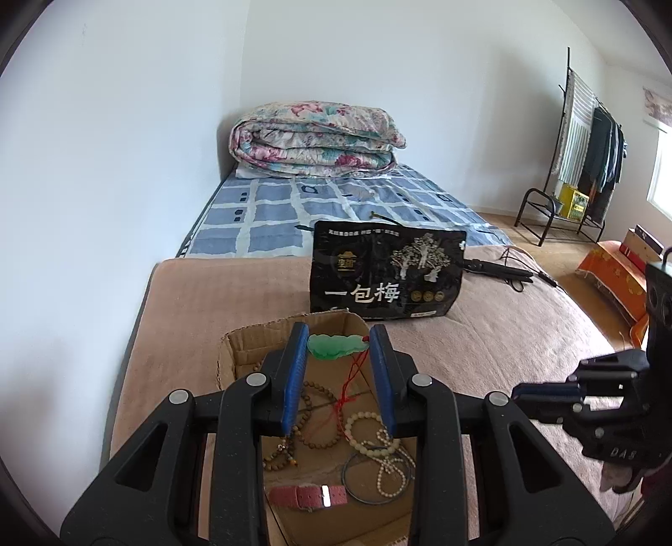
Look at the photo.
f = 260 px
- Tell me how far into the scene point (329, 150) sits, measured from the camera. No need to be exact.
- approx. 1.01 meters
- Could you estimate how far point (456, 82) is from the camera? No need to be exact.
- approx. 1.28 meters
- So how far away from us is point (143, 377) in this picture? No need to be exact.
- approx. 0.25 meters
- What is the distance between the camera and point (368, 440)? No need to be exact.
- approx. 0.23 meters
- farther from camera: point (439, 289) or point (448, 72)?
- point (448, 72)
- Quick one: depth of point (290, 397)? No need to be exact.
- approx. 0.07 meters
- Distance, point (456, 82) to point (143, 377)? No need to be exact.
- approx. 2.01 meters
